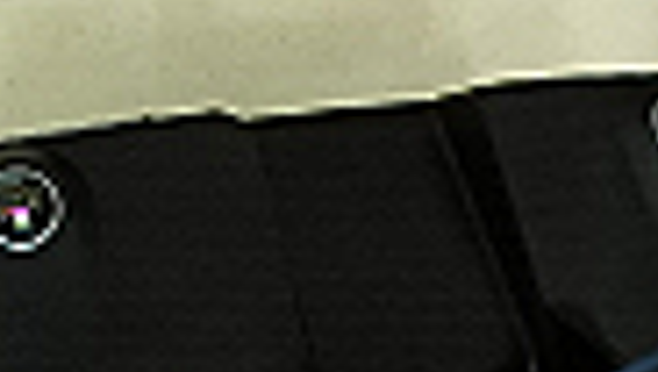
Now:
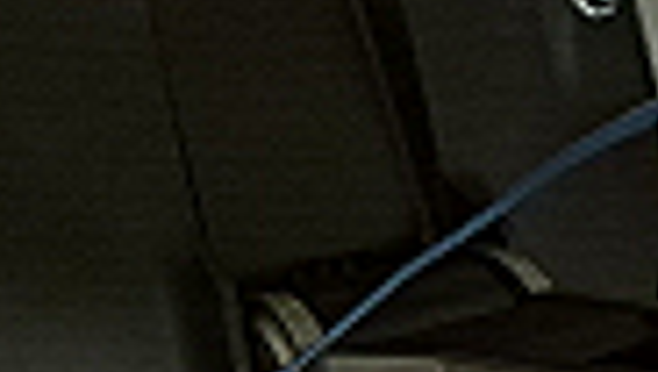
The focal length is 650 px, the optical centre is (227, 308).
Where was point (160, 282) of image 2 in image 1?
out of view
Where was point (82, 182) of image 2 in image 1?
[203, 318]
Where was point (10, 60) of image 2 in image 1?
[142, 210]
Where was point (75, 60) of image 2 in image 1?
[198, 209]
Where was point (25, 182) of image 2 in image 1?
[151, 319]
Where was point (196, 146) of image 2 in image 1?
[303, 281]
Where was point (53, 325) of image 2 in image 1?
out of view
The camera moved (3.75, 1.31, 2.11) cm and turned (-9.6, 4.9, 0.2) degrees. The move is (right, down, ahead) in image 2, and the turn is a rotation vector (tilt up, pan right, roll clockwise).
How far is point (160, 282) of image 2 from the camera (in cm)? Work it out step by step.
Match in image 1: out of view, so can't triangulate
Estimated depth ≈ 40.7 cm
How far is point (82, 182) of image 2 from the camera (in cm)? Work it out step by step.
Match in image 1: (203, 318)
Lens distortion: small
Corrected for the turn = (203, 318) rotated by (9.6, -4.9, -0.2) degrees = (146, 208)
Parallax in x = 146 − 82 = 64 px
Pixels from centre = 146 − 227 = -81 px
Depth = (focal length × move right − pixels from centre × move ahead) ÷ parallax = (650 × 3.75 − (-81) × 2.11) ÷ 64 = (2437.5 − (-170.91)) ÷ 64 = 2608.41 ÷ 64 = 40.8 cm
